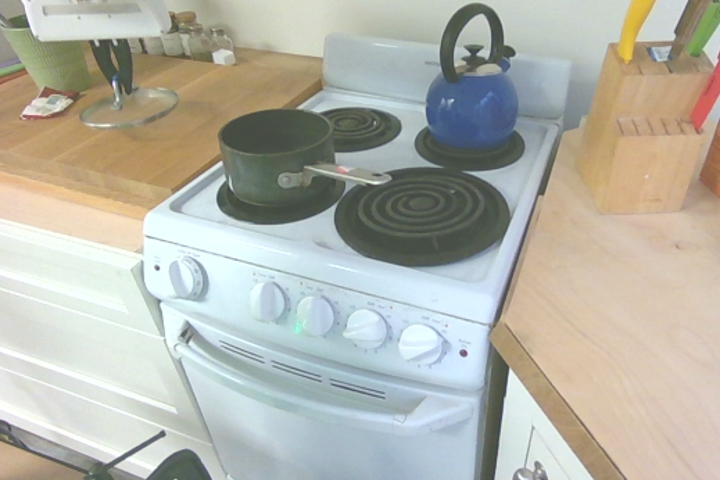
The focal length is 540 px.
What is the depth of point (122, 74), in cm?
87.3
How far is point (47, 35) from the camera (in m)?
0.823
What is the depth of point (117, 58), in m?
0.859
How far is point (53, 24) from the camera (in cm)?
81.4
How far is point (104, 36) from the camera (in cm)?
83.2
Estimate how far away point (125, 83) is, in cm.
88.3
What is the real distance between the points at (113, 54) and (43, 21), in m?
0.099
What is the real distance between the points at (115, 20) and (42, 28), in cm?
11.2
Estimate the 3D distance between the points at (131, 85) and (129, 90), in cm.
1.1
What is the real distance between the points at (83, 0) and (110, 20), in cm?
4.1
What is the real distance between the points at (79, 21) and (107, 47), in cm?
5.3
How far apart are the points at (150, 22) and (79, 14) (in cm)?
10.1
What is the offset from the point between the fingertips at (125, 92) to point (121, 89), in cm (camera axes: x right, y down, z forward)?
-0.1, -0.2, -1.0
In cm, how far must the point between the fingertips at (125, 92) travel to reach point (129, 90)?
1.5
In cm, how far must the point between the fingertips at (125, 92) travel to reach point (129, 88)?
1.7
